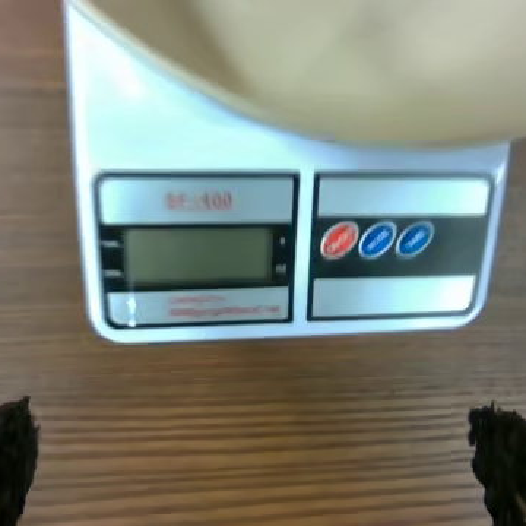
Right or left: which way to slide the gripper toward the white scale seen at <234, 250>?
left

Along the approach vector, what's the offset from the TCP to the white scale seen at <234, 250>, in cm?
8.1

